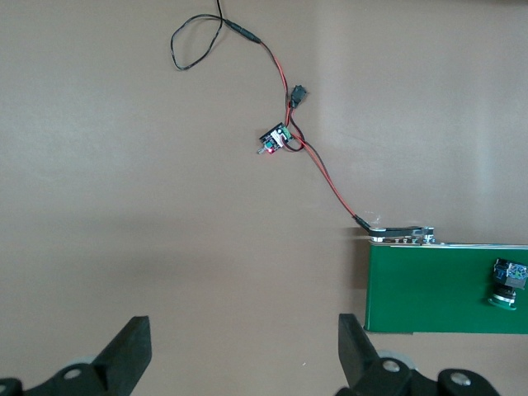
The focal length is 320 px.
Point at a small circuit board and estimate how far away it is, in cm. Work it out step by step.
Pixel: (274, 139)
Endpoints: (257, 152), (287, 130)
Size in the image = sqrt((287 - 257)**2 + (152 - 130)**2) = 37 px
Real size ~ 6.5 cm
Depth = focal length * real size / size in the image = 320 * 6.5 / 37 = 56.2 cm
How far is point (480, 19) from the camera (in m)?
0.56
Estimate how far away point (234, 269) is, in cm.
59.5
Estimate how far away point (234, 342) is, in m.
0.61
